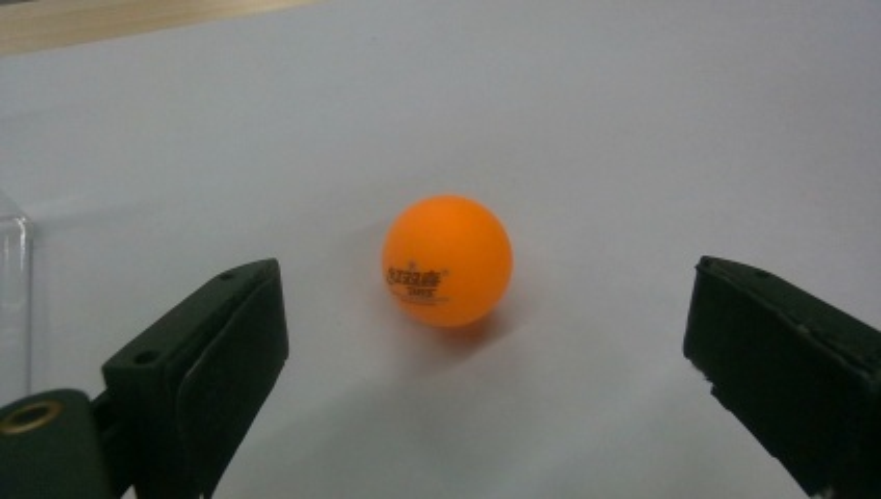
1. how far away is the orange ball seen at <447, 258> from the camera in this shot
12.3 cm
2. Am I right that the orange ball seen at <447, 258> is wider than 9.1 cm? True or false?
false
